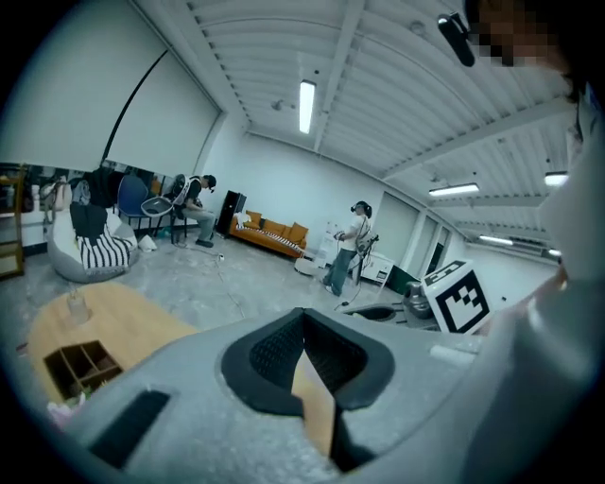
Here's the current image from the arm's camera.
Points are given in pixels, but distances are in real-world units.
> How far are the spot at (291, 211) and the spot at (285, 225) from each other? Roughly is fine. Reply in plain English.
The distance of the spot at (291, 211) from the spot at (285, 225) is about 0.4 meters.
> Need depth of the spot at (291, 211) from the camera. Roughly is fine. Reply in plain English.
The spot at (291, 211) has a depth from the camera of 3.6 meters.
> Please compare the spot at (291, 167) and the spot at (416, 253) and say which is nearer to the camera. Reply in plain English.
Checking the spot at (291, 167) against the spot at (416, 253), the one with less depth is the spot at (291, 167).
> So how far away from us is the spot at (321, 138) in this picture? Roughly is fine. Reply in plain English.
The spot at (321, 138) sits 3.0 meters from the camera.
> Can you tell how far the spot at (285, 225) is from the camera? Roughly is fine. Reply in plain English.
The distance from the camera to the spot at (285, 225) is 3.5 meters.
> Where along the depth axis is the spot at (350, 193), counting from the camera? Roughly is fine. Reply in plain English.
In camera coordinates, the spot at (350, 193) has a depth of 3.6 meters.
> How far does the camera sit from the spot at (376, 264)? Roughly is fine. Reply in plain English.
Along the camera's viewing axis, the spot at (376, 264) is 3.4 meters out.
